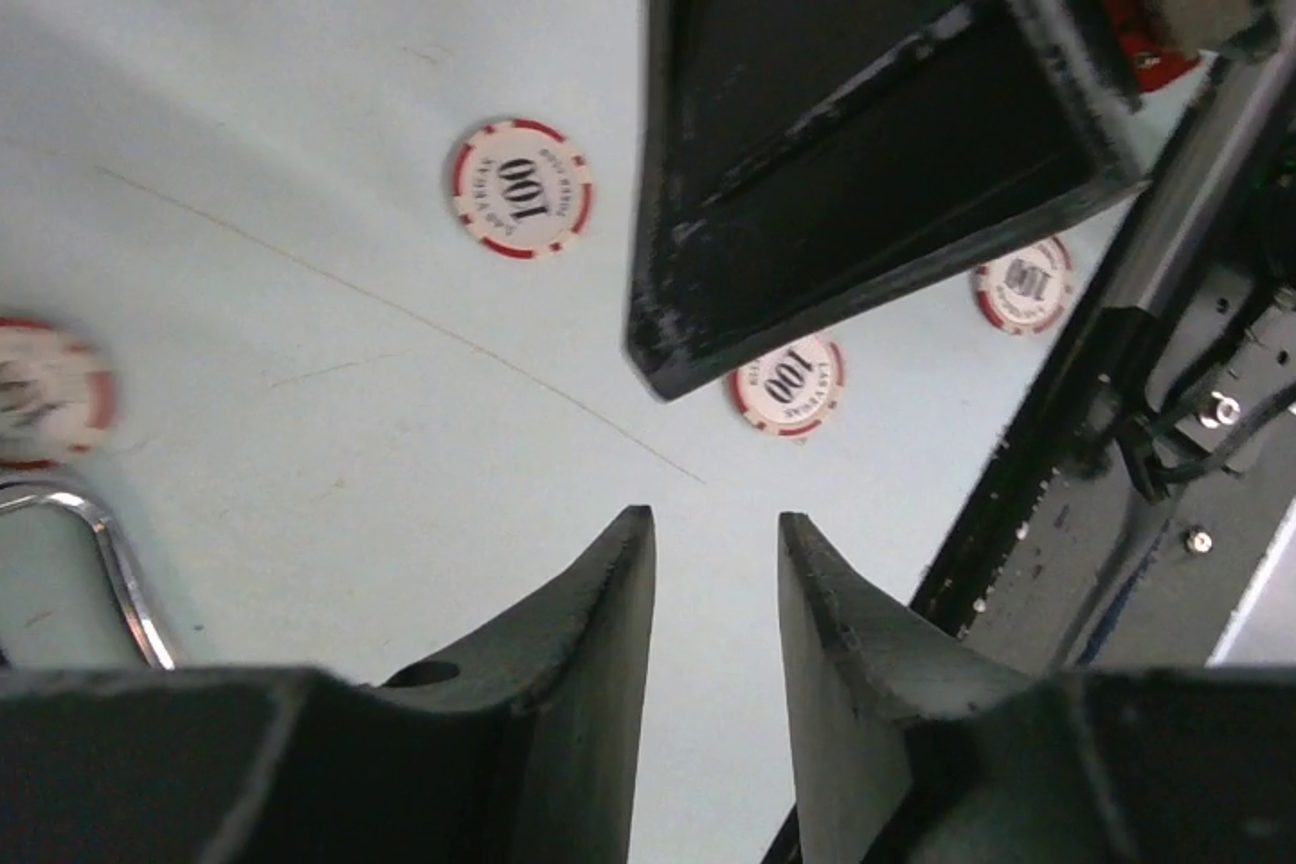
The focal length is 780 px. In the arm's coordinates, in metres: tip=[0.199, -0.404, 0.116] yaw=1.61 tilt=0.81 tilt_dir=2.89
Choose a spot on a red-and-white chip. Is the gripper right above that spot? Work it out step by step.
Red-and-white chip: pixel (521, 170)
Spot straight below the gripper: (617, 453)
Error right in the image ≈ -0.028 m
Error up in the image ≈ 0.086 m
Image right, in the arm's axes = (cos(yaw), sin(yaw)) = (cos(1.61), sin(1.61)) = (-0.039, 0.999)
Image up, in the arm's axes = (-sin(yaw), cos(yaw)) = (-0.999, -0.039)
Move = error right * image right + error up * image up = -0.028 * (-0.039, 0.999) + 0.086 * (-0.999, -0.039) = (-0.085, -0.031) m
Target = tip + move = (0.199, -0.404) + (-0.085, -0.031) = (0.114, -0.435) m
Distance to move = sqrt((-0.085)^2 + (-0.031)^2) = 0.090 m
Lined up (within 0.02 m)? 0.090 >= 0.02, so no
